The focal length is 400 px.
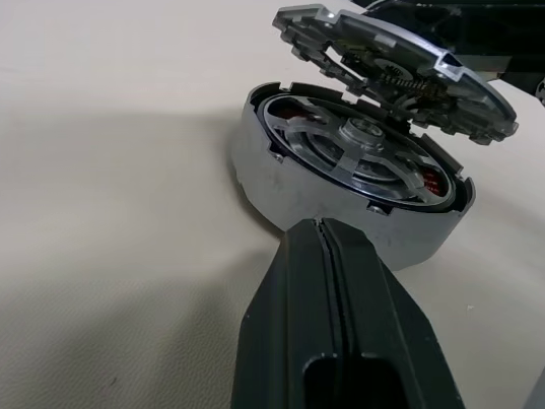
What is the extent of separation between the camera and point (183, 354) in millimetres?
95

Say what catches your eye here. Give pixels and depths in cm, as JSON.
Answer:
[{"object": "spoked rotor", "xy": [351, 143], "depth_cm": 13.8}, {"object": "motor housing", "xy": [301, 203], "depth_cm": 12.2}, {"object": "lid", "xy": [396, 56], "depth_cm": 10.9}]

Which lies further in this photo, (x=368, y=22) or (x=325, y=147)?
(x=325, y=147)

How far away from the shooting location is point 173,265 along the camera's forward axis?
11.4cm

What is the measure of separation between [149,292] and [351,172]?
6.9cm

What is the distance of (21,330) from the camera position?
0.088m

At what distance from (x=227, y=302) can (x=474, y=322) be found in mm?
87

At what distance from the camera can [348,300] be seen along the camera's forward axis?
6.3cm

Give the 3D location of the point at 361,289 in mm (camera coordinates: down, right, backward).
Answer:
(14, 15, -65)

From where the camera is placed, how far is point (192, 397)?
3.48 inches

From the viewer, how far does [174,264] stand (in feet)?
0.374

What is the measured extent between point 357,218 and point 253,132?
0.046 metres

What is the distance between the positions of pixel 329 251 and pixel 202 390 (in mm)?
45

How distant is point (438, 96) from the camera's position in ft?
0.396

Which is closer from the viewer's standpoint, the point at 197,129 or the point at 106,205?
the point at 106,205

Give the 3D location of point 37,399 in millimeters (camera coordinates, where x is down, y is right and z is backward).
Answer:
(39, -47, -79)

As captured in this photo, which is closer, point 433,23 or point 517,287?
point 433,23

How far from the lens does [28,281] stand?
0.097 m
